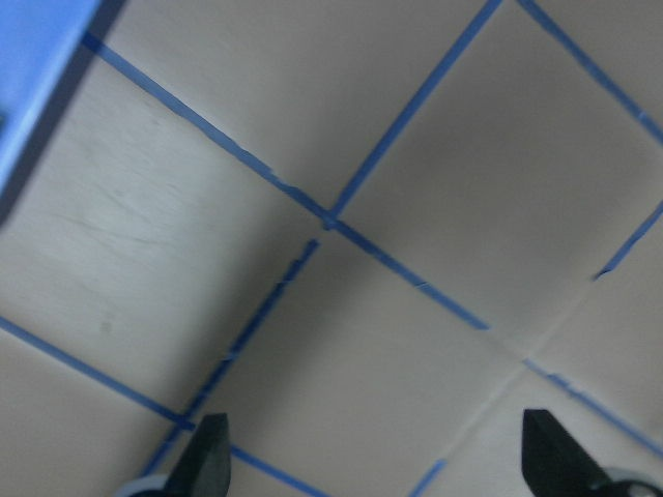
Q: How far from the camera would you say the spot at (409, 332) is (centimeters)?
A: Roughly 48.0 centimeters from the viewpoint.
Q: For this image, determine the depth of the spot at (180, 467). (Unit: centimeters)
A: Around 11.6 centimeters.
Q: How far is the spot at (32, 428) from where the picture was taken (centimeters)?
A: Around 46.3 centimeters.
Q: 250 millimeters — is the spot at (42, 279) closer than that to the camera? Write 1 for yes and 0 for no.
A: 0
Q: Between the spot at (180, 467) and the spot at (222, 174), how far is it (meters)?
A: Approximately 0.335 meters.
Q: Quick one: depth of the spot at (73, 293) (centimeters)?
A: It's about 43.9 centimeters away.
